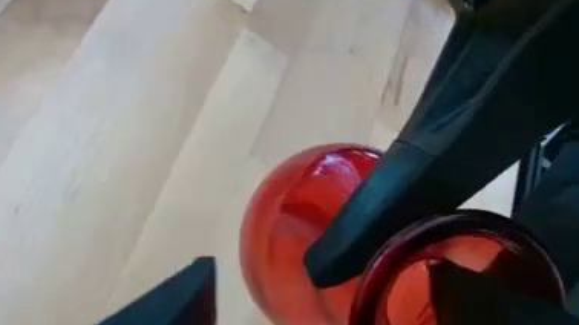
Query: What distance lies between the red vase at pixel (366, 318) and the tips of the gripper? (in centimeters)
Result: 1.3 centimeters
